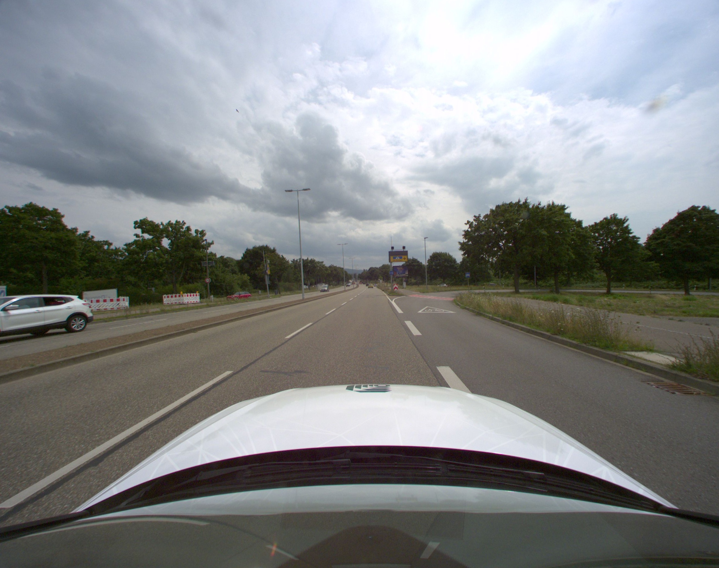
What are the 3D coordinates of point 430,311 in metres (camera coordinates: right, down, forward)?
(3.45, 1.53, 14.17)

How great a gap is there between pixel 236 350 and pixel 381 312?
8723mm

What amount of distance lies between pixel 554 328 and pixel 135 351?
10.6 m

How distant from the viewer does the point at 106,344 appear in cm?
659

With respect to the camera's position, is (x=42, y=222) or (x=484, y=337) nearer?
(x=484, y=337)

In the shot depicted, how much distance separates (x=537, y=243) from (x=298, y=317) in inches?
1302

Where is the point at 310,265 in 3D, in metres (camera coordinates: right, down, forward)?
(-15.97, -4.96, 79.39)

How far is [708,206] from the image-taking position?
41557 millimetres

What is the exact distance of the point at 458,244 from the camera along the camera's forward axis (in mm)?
43088

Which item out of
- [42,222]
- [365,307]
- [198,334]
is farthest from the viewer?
[42,222]

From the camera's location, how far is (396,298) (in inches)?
1084

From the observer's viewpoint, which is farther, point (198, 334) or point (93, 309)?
point (93, 309)

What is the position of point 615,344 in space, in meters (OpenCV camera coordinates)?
(5.17, 1.26, 5.55)

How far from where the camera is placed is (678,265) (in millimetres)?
41025

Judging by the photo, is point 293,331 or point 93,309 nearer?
point 293,331

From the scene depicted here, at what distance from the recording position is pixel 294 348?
6.47 m

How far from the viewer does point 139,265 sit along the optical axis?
34162mm

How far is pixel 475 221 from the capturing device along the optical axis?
37.5 metres

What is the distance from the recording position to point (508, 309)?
33.7 ft

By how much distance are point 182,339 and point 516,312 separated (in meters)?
11.1

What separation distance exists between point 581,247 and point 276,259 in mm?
52995

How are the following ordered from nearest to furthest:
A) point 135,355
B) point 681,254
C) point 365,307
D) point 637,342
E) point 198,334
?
point 637,342, point 135,355, point 198,334, point 365,307, point 681,254

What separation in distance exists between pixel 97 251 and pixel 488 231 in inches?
2322
